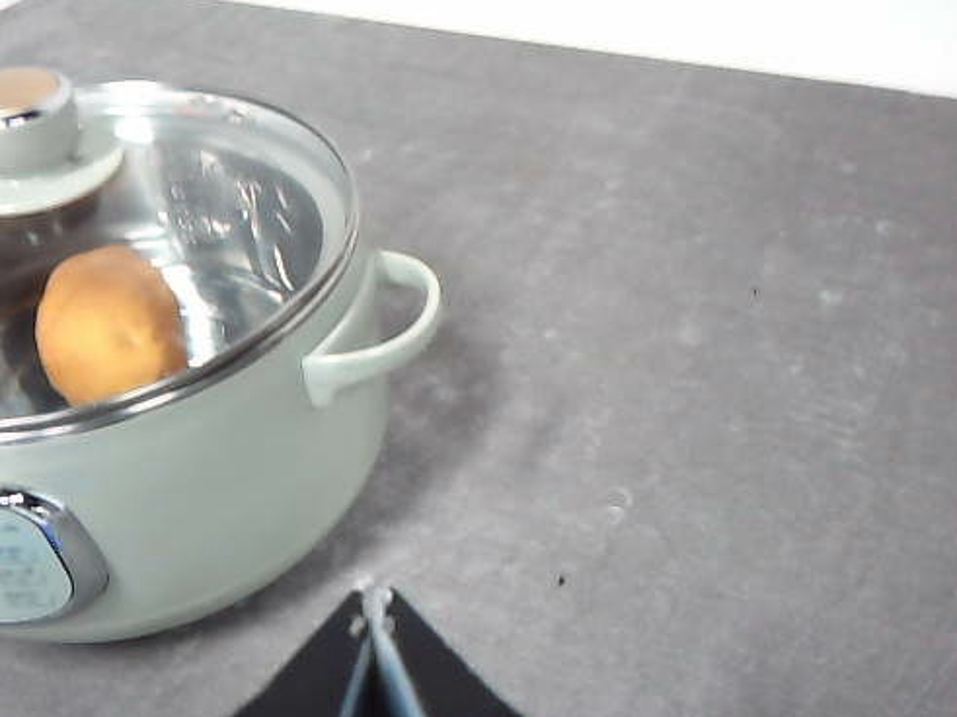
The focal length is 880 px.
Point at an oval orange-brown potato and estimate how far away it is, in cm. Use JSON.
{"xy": [110, 318], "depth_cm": 36.6}
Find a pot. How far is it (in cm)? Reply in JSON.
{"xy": [4, 509], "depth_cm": 28.6}
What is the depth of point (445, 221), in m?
0.585
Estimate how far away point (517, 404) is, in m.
0.460
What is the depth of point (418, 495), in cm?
42.1
